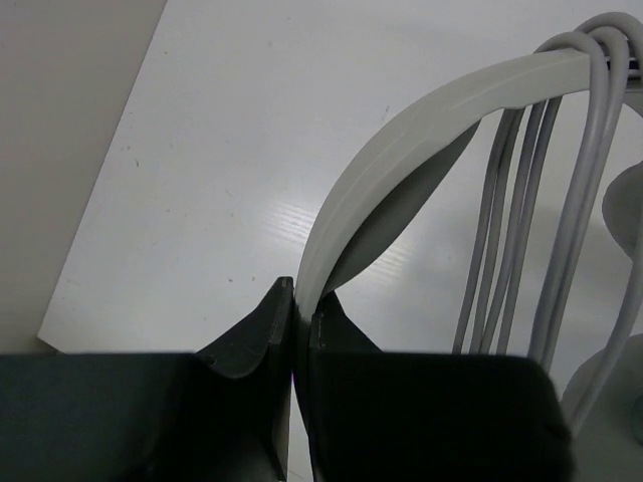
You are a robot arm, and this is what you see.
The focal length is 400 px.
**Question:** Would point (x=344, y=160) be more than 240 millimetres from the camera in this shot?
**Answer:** yes

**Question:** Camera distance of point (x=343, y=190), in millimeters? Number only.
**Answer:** 106

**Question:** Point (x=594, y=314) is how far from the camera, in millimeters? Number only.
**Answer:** 319

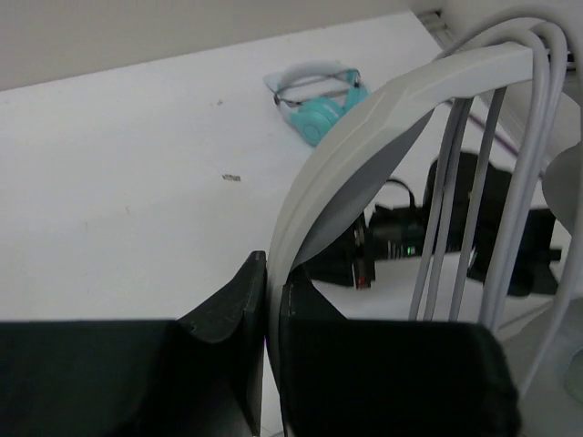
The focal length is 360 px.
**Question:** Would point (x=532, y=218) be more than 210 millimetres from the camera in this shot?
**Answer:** yes

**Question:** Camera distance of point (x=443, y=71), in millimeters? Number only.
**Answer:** 93

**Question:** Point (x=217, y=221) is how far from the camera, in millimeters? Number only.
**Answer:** 573

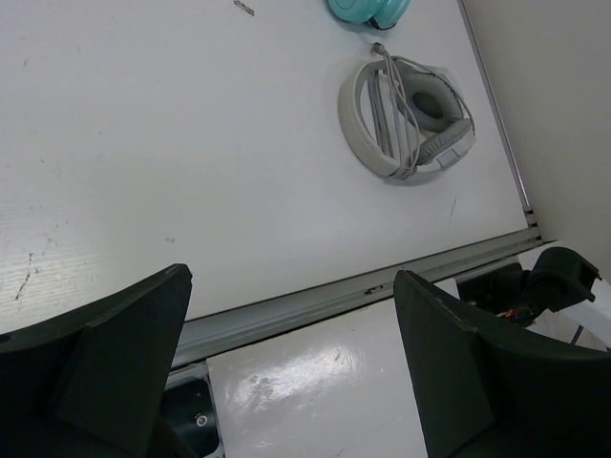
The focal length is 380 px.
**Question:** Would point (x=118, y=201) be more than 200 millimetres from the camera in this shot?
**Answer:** yes

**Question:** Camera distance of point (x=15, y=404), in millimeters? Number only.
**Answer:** 62

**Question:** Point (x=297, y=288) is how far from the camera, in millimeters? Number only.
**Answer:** 448

